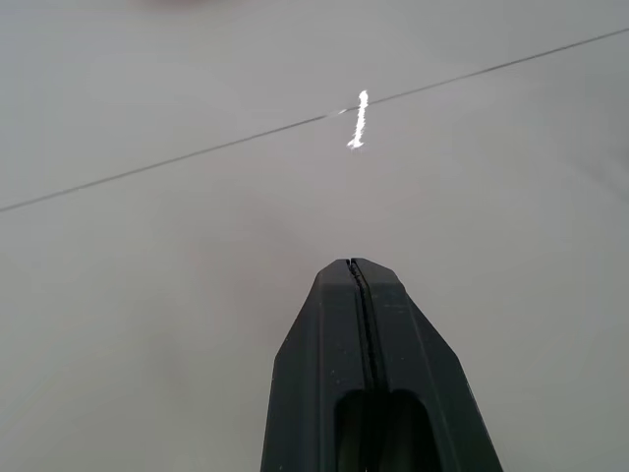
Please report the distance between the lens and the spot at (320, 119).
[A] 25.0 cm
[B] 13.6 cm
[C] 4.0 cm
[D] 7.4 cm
[A] 25.0 cm
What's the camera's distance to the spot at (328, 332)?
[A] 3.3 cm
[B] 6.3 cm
[B] 6.3 cm
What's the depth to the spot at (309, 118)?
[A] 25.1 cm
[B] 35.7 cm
[A] 25.1 cm
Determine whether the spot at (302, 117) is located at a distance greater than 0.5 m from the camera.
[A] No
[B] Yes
[A] No
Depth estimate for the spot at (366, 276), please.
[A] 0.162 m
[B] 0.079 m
[B] 0.079 m
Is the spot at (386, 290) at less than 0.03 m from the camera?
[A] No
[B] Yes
[A] No
